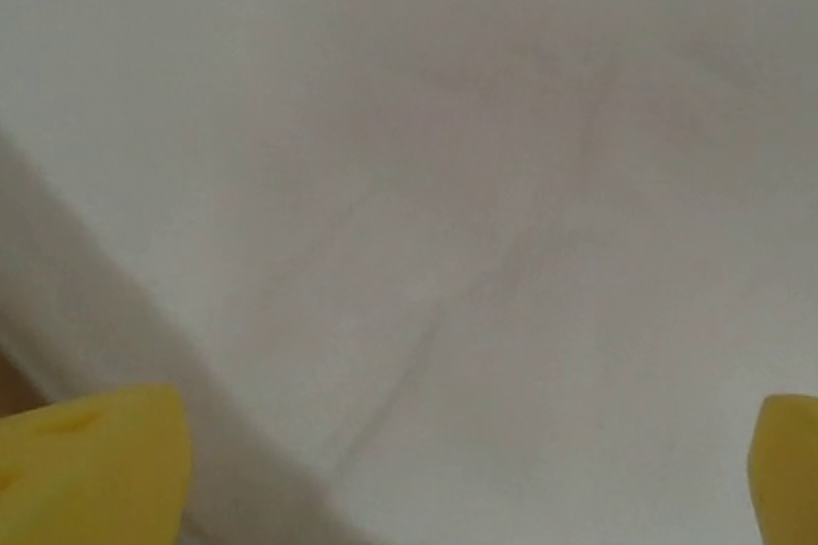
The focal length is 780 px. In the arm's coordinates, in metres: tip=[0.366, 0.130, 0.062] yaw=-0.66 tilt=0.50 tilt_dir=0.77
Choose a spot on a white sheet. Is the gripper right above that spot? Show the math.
White sheet: pixel (588, 110)
Spot straight below the gripper: (459, 365)
Gap right in the image ≈ 0.021 m
Gap up in the image ≈ 0.042 m
Image right, in the arm's axes = (cos(yaw), sin(yaw)) = (cos(-0.66), sin(-0.66)) = (0.790, -0.613)
Image up, in the arm's axes = (-sin(yaw), cos(yaw)) = (0.613, 0.790)
Move = gap right × image right + gap up × image up = 0.021 × (0.790, -0.613) + 0.042 × (0.613, 0.790) = (0.042, 0.020) m
New position = tip + move = (0.366, 0.130) + (0.042, 0.020) = (0.408, 0.150) m
Length of the move = √(0.042² + 0.020²) = 0.047 m
Lined up (within 0.02 m)? 0.047 ≥ 0.02, so no
